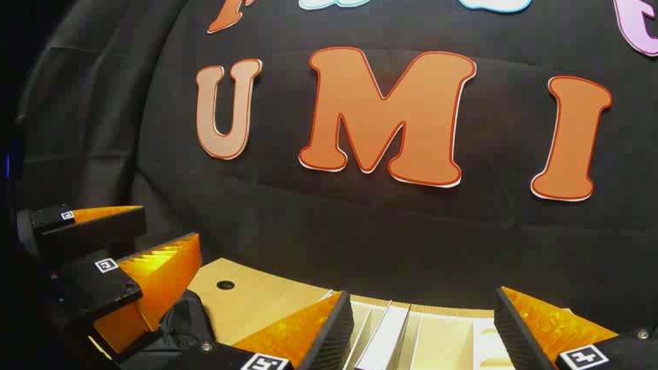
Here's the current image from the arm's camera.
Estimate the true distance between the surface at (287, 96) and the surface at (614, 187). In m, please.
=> Roughly 0.805 m.
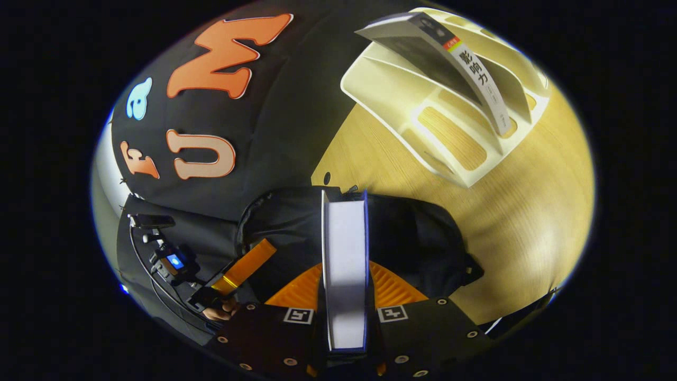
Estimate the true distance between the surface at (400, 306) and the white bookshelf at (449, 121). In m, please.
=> Roughly 0.326 m.
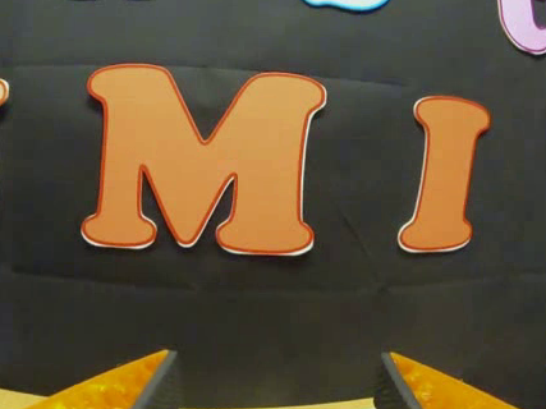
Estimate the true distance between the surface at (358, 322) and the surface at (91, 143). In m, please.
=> Roughly 0.592 m.
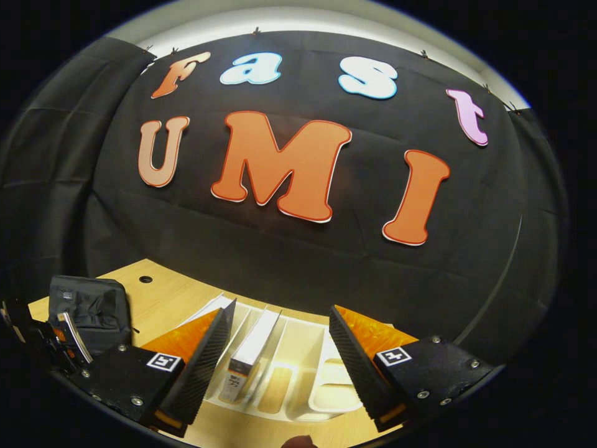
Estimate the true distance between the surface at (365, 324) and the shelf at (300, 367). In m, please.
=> Roughly 0.381 m.
